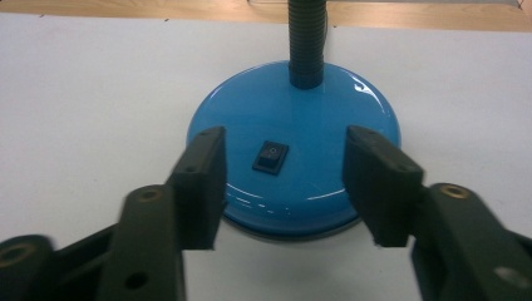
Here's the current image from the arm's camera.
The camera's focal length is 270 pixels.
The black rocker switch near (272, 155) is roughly 0.6 in across.
